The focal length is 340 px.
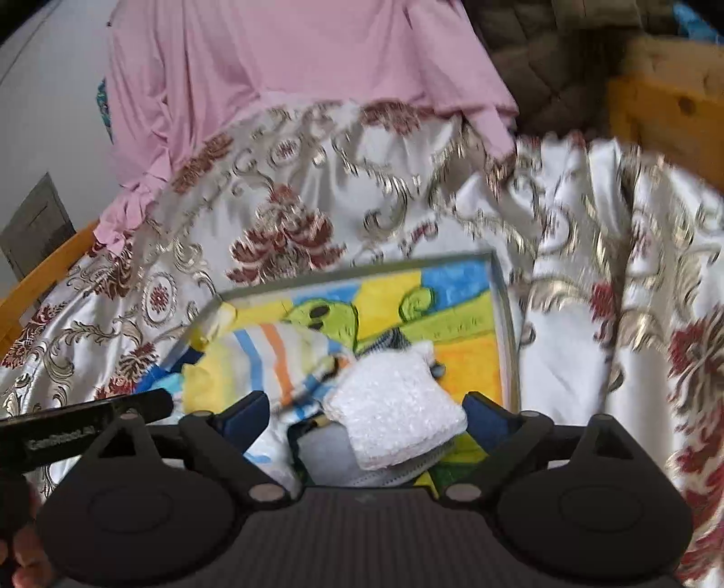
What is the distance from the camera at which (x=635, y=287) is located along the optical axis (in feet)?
0.540

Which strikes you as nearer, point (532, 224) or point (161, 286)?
point (532, 224)

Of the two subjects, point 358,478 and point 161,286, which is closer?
point 358,478

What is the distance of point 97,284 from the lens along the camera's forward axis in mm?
448

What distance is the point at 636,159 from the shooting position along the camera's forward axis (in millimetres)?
211

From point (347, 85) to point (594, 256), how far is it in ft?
2.313

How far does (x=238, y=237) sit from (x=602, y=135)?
22.31 inches

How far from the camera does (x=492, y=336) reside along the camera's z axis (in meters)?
0.255

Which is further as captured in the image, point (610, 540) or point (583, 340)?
point (583, 340)

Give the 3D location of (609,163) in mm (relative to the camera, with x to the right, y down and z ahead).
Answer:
(253, -158, 256)

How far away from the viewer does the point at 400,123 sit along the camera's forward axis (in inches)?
17.07

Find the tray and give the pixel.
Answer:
(502,317)

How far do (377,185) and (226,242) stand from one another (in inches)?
8.80

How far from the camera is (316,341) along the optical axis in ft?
0.786

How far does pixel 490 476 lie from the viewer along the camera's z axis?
61mm

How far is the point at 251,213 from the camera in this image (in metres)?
0.444

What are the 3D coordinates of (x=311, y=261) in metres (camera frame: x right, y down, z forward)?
(-0.072, -0.070, 0.436)

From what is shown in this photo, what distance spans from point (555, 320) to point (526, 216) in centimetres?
23.0
